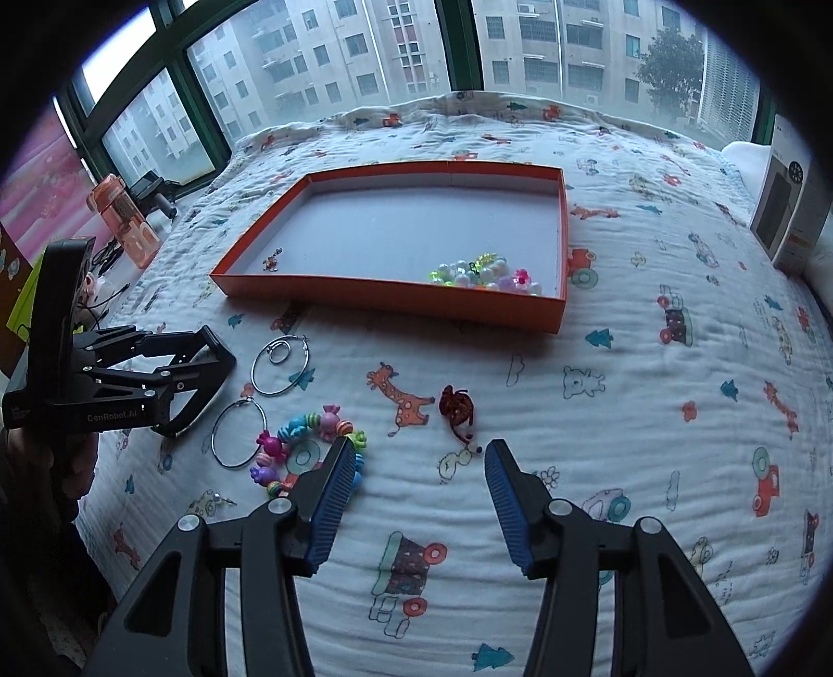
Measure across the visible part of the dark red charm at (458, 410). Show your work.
Real span ≈ 3.0 cm
Endpoints: (445, 387), (472, 436)
Span in pixels = sqrt((472 - 445)^2 + (436 - 387)^2) = 56 px
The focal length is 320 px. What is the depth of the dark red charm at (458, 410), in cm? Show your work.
Depth = focal length * real span / span in pixels = 320 * 3.0 / 56 = 17.1 cm
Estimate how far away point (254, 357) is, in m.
0.221
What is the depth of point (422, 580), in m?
0.124
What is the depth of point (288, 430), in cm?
17.4
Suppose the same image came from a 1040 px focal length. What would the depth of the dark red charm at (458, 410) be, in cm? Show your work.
Depth = focal length * real span / span in pixels = 1040 * 3.0 / 56 = 55.7 cm
